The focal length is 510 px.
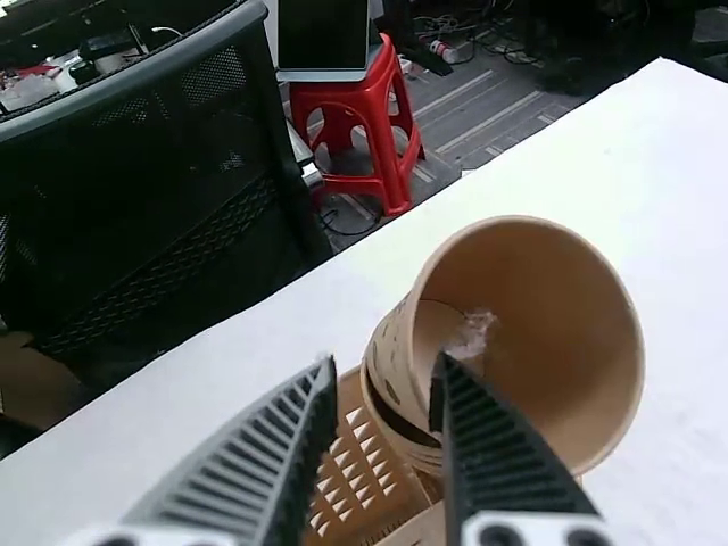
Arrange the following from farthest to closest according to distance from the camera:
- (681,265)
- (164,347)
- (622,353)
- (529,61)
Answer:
(529,61), (164,347), (681,265), (622,353)

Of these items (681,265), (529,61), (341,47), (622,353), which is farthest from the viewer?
(529,61)

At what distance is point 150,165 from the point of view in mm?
558

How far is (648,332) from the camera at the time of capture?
397 mm

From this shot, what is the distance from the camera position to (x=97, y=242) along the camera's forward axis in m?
0.605

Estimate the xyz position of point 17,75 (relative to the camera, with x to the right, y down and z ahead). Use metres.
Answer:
(-0.708, -0.406, 1.045)

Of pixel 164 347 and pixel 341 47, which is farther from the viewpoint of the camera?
pixel 341 47

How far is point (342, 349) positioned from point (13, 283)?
0.444m

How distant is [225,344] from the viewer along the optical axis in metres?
0.462

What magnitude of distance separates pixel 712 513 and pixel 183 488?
1.160 feet

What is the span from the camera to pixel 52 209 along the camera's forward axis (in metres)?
0.524

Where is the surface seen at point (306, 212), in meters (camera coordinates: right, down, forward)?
(-0.092, -0.099, 0.810)

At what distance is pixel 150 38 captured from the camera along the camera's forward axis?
103.6cm

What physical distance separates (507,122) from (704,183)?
49.09 inches

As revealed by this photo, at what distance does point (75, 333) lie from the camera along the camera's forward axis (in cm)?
68.7

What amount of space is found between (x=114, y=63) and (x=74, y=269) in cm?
66.1

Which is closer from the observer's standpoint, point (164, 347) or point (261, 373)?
point (261, 373)

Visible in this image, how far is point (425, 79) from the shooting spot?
1886 mm

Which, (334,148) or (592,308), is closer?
(592,308)

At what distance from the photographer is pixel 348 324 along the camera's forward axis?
1.484 feet

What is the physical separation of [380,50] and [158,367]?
107.6cm

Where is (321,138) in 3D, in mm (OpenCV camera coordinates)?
(-134, -420, 1584)

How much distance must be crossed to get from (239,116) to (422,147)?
43.43 inches
